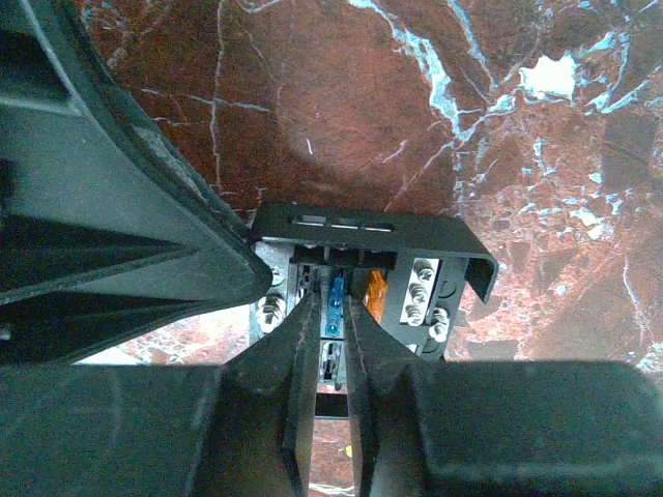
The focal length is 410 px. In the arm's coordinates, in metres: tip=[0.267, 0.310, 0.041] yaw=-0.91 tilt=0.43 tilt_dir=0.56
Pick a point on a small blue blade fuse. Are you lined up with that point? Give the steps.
Small blue blade fuse: at (334, 293)
Where the gripper would land: (318, 299)
Error right in the picture: about 0.006 m
Error up in the picture: about 0.003 m
Picture right, in the arm's axes = (cos(yaw), sin(yaw)) = (cos(-0.91), sin(-0.91)) = (0.614, -0.790)
Picture up, in the arm's axes = (-sin(yaw), cos(yaw)) = (0.790, 0.614)
Move = error right * picture right + error up * picture up = 0.006 * (0.614, -0.790) + 0.003 * (0.790, 0.614) = (0.006, -0.003) m
Target = tip + move = (0.267, 0.310) + (0.006, -0.003) = (0.273, 0.307) m
Distance to move = sqrt(0.006^2 + (-0.003)^2) = 0.007 m
Lined up (within 0.02 m)? 0.007 < 0.02, so yes
